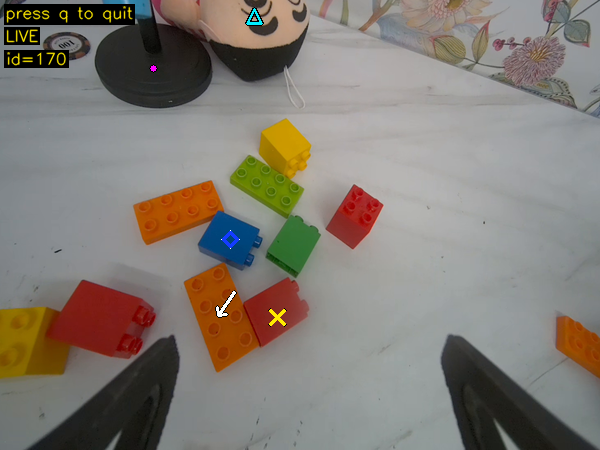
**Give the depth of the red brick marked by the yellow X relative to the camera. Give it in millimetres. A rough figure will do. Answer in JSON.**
{"answer_mm": 201}

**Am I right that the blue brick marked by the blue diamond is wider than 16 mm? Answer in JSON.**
{"answer": true}

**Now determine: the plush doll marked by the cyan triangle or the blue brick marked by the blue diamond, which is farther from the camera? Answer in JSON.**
{"answer": "plush doll"}

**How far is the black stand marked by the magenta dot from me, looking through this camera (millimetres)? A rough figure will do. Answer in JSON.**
{"answer_mm": 281}

